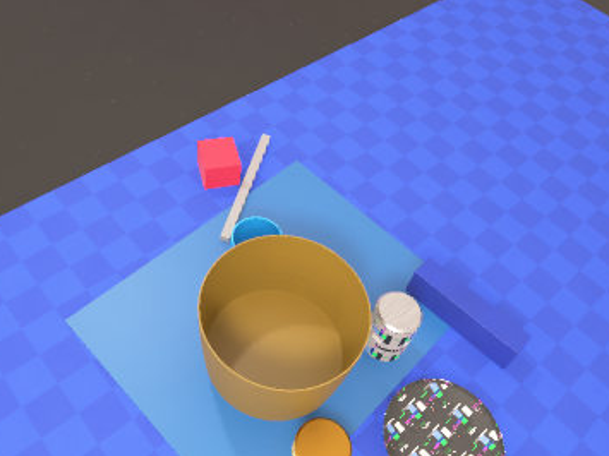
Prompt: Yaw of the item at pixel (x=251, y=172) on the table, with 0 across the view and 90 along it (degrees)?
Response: 76°

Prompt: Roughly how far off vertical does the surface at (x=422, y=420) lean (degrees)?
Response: 90°

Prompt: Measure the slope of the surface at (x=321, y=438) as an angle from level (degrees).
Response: 0°

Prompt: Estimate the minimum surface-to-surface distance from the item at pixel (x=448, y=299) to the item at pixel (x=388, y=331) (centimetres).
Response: 7 centimetres

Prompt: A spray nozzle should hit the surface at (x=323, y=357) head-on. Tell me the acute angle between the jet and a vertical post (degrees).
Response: 0°

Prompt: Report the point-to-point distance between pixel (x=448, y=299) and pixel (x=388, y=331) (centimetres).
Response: 15 centimetres

